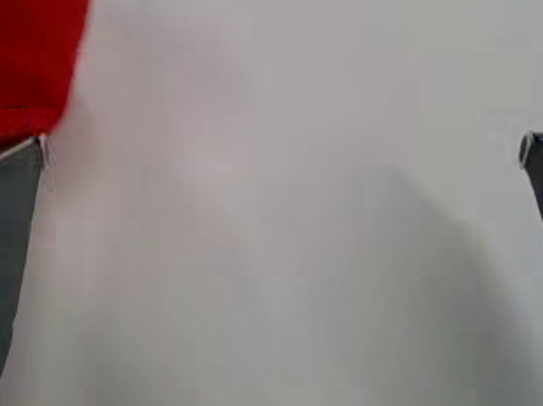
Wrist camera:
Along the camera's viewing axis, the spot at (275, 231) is 0.12 m out.
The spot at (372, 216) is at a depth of 0.12 m.
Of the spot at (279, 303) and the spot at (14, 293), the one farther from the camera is the spot at (279, 303).
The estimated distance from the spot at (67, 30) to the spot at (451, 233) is 0.08 m.
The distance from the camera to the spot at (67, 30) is 0.12 m.
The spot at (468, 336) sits 0.11 m from the camera.
